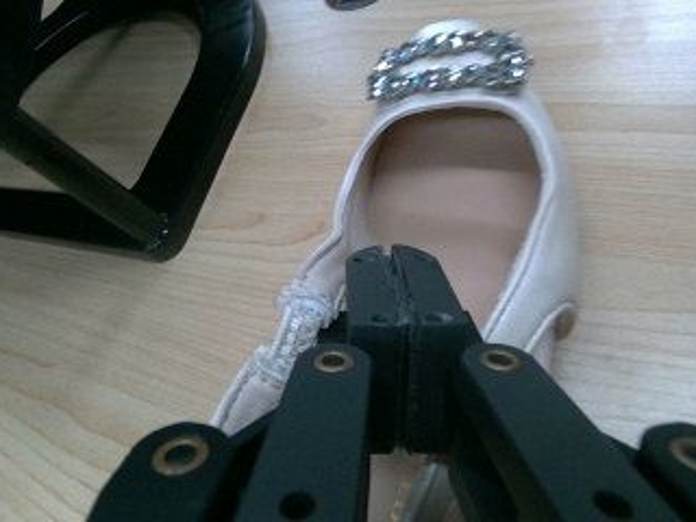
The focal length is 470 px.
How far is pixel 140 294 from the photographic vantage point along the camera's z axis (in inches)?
9.11

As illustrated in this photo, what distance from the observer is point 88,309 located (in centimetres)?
23.9

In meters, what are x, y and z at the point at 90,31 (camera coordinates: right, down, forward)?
(-0.204, -0.182, 0.371)

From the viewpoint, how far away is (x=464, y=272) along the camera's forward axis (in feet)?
0.57

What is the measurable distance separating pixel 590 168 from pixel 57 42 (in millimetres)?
400

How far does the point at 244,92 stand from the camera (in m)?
0.26

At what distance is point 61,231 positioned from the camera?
0.846 ft

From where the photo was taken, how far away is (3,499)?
0.21m

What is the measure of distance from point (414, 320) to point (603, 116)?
0.498 feet

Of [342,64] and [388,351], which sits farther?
[342,64]

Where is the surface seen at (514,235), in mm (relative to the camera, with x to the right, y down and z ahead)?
(60, -9, 170)

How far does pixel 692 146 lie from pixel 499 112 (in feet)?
0.24

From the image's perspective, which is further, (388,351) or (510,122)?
(510,122)

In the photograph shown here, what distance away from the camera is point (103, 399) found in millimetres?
211

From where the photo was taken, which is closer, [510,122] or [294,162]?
[510,122]

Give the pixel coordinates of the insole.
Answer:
[455, 194]

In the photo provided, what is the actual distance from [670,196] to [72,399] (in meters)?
0.26

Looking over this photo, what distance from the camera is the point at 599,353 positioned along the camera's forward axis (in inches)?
5.87
